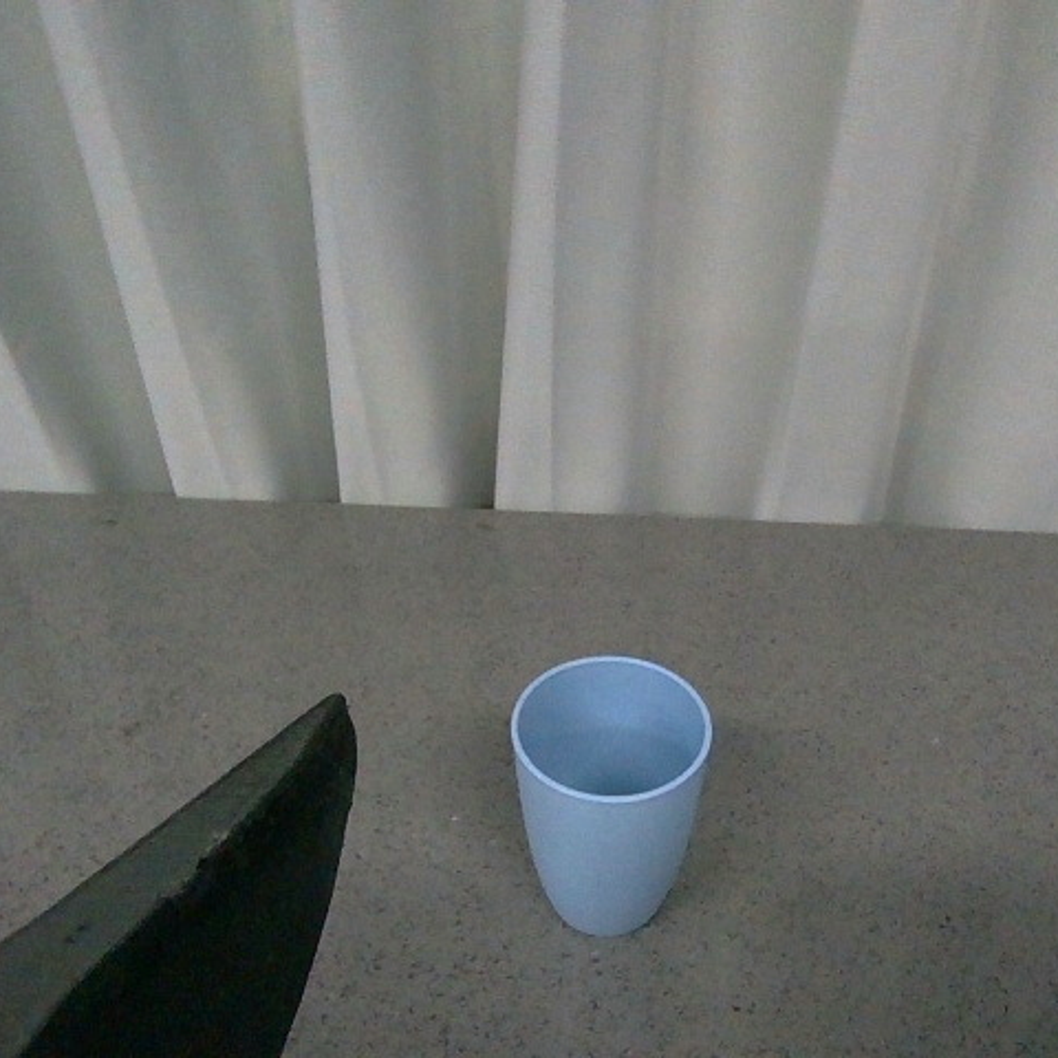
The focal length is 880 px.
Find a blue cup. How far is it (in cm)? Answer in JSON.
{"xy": [613, 732], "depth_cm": 39.4}
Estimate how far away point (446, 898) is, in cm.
39.2
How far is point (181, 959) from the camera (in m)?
0.068
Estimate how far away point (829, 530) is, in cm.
68.4
